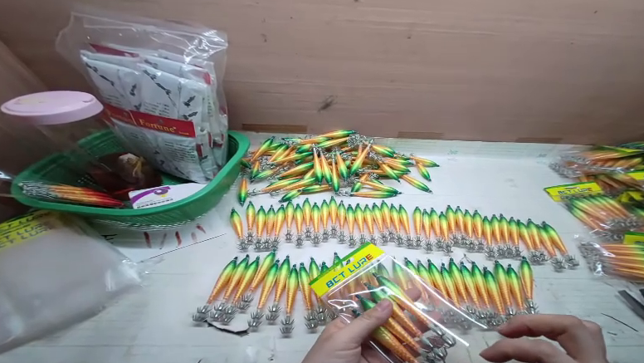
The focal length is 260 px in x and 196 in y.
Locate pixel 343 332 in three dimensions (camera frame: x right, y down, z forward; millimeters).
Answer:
(18, 164, 195)

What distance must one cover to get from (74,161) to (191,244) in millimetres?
227

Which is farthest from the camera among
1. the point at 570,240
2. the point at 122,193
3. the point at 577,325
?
the point at 122,193

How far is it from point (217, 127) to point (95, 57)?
163mm

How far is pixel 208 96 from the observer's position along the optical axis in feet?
1.326

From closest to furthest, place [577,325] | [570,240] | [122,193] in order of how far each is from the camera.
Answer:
[577,325]
[570,240]
[122,193]

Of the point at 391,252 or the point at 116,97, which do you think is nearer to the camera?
the point at 391,252

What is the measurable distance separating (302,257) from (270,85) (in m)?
0.366

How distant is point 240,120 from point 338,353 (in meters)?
0.504

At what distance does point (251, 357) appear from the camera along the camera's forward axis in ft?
0.857

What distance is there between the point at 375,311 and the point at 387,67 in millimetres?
440

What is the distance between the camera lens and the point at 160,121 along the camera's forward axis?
416 millimetres

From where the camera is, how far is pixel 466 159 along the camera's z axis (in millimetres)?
558

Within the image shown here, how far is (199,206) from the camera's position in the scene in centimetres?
41.0

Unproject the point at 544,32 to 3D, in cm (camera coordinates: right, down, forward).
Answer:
(30.4, -26.8, 35.2)

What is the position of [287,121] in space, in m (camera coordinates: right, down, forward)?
(-0.061, -0.146, 0.522)

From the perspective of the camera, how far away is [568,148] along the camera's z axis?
1.704ft

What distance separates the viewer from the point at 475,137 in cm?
52.1

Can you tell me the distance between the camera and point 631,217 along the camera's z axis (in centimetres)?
36.6

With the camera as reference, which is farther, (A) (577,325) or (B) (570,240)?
(B) (570,240)

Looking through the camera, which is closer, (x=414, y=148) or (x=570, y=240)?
(x=570, y=240)

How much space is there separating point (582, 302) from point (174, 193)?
623 mm

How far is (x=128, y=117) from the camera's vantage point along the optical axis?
43.0 centimetres
